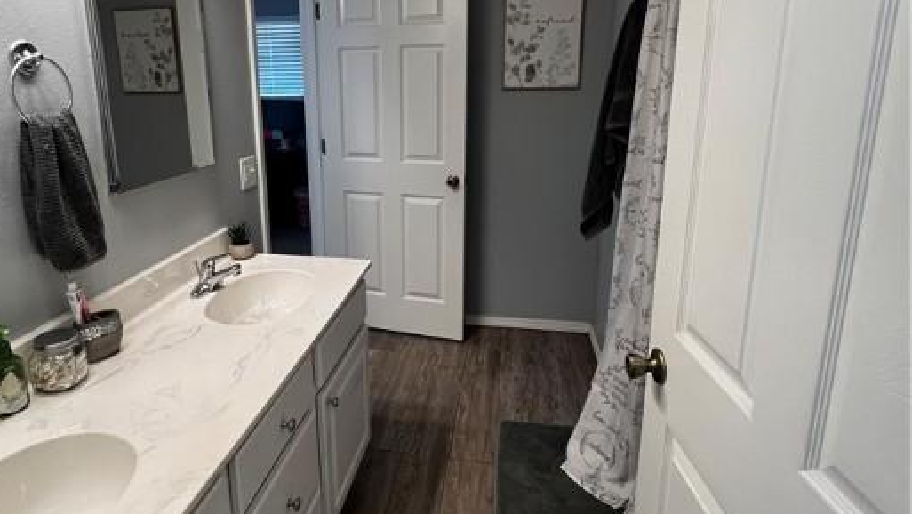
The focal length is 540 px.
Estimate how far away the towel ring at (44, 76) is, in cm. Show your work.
Edge pixels: (28, 41), (28, 121)
Physical size ≈ 17.3 cm
Size in pixels = 121 − 41 = 80 px
Distance = focal length × physical size / size in pixels = 540 × 17.3 / 80 = 116.8 cm
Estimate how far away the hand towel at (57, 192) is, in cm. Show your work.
Edge pixels: (43, 118), (75, 271)
Physical size ≈ 35.4 cm
Size in pixels = √((75 − 43)² + (271 − 118)²) = 156 px
Distance = focal length × physical size / size in pixels = 540 × 35.4 / 156 = 122.5 cm
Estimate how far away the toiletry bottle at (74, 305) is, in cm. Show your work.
Edge pixels: (70, 280), (81, 324)
Physical size ≈ 10.6 cm
Size in pixels = √((81 − 70)² + (324 − 280)²) = 45 px
Distance = focal length × physical size / size in pixels = 540 × 10.6 / 45 = 127.2 cm
